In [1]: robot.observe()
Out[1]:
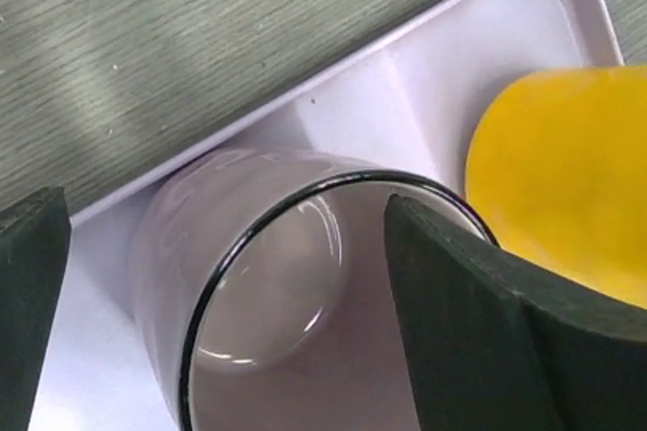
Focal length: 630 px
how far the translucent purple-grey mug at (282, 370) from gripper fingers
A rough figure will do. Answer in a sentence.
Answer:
The gap from the gripper tips to the translucent purple-grey mug at (282, 370) is around 96 millimeters.
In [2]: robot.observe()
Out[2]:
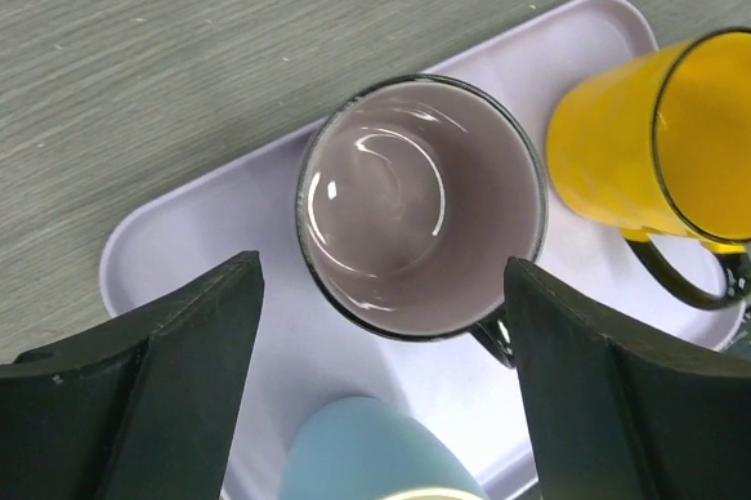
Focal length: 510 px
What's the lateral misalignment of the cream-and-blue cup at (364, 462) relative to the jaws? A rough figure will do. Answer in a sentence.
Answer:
Seen from the wrist camera, the cream-and-blue cup at (364, 462) is offset from the fingertips by 6 millimeters left.
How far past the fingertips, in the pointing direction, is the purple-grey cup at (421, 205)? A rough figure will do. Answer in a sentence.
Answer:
The axial distance from the jaws to the purple-grey cup at (421, 205) is 77 millimeters.
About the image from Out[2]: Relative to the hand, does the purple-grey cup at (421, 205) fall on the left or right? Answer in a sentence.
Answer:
The purple-grey cup at (421, 205) is positioned to the gripper's right.
